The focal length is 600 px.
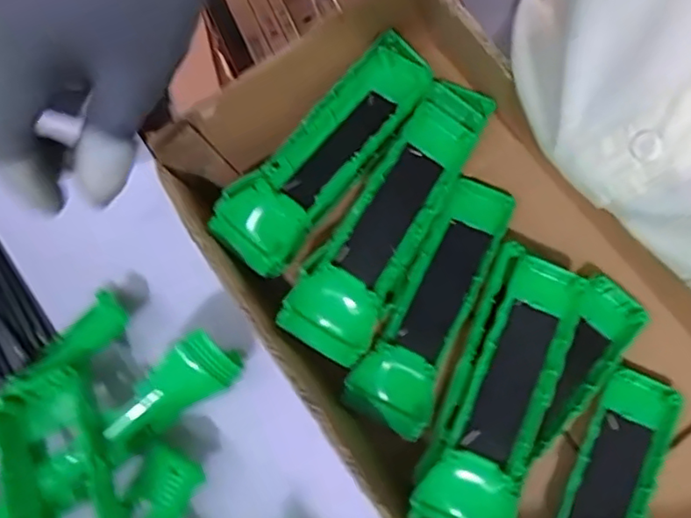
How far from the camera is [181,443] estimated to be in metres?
0.35

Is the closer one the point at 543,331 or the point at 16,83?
the point at 16,83

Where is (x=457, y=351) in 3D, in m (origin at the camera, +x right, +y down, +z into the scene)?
(0.068, 0.055, 0.361)

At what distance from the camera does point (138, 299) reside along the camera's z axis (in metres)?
0.37

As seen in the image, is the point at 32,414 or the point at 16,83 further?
the point at 32,414

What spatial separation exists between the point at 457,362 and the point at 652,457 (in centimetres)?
12.3

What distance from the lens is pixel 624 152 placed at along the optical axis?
232 mm

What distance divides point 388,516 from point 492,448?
0.239 feet

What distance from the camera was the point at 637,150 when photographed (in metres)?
0.23

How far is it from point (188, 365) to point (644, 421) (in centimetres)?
26.5

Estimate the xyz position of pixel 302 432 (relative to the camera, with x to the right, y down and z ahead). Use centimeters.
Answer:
(-2.3, 10.1, 36.2)

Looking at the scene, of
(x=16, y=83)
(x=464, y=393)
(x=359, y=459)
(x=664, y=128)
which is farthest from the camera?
(x=464, y=393)

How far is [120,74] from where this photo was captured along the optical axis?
257 mm

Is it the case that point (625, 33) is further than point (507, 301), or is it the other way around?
point (507, 301)

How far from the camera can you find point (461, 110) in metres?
0.39

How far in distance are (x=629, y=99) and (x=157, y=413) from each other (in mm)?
268

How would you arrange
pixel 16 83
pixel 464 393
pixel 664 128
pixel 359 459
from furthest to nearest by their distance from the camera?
pixel 464 393, pixel 359 459, pixel 16 83, pixel 664 128

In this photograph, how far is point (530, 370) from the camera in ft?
1.15

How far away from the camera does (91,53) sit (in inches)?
9.71

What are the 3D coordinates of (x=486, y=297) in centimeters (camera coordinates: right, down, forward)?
(8.7, 2.3, 36.1)

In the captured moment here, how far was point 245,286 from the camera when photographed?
1.131ft

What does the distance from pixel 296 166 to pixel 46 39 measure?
0.17m

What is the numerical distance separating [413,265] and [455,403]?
0.09 m
